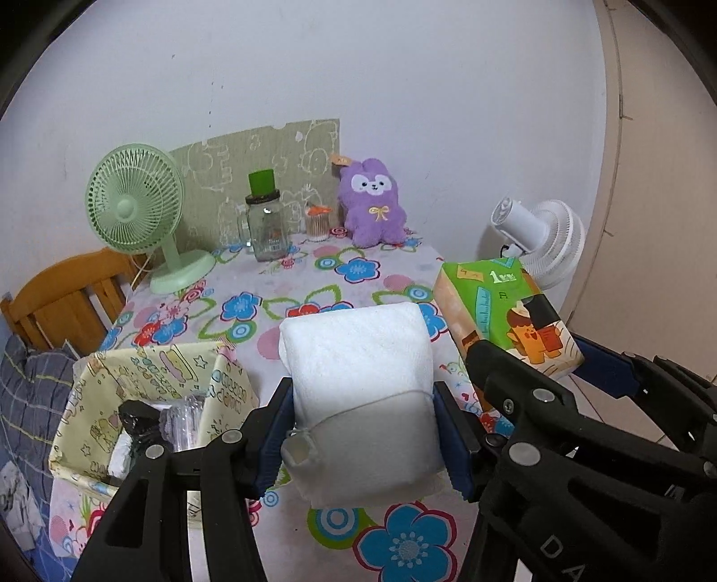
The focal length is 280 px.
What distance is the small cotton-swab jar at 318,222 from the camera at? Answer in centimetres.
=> 58.7cm
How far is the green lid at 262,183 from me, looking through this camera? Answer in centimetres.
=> 46.1cm
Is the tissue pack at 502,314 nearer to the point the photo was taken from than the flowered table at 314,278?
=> yep
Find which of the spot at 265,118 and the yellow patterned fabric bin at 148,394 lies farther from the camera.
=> the spot at 265,118
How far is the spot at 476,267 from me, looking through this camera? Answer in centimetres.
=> 12.5cm
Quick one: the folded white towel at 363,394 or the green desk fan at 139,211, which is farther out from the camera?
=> the green desk fan
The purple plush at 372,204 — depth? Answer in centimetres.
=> 54.8cm
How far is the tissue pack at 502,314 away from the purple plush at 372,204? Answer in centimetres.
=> 49.7cm
